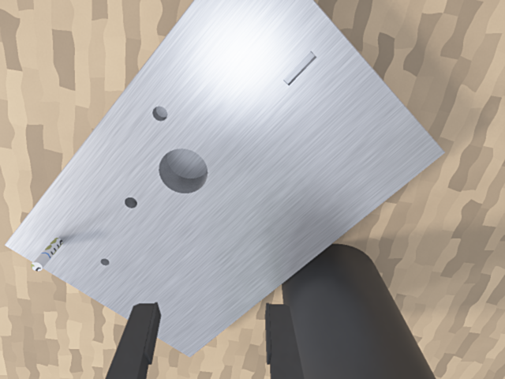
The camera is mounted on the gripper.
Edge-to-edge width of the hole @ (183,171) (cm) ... 2.7
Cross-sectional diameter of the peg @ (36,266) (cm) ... 0.6
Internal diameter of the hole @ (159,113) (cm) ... 0.8
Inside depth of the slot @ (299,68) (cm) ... 0.6
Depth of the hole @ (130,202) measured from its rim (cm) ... 0.9
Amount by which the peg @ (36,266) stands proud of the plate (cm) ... 2.4
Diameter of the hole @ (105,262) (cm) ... 0.5
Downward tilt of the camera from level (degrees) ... 64
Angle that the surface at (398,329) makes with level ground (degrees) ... 89
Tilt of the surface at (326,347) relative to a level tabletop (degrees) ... 89
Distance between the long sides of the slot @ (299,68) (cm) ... 0.4
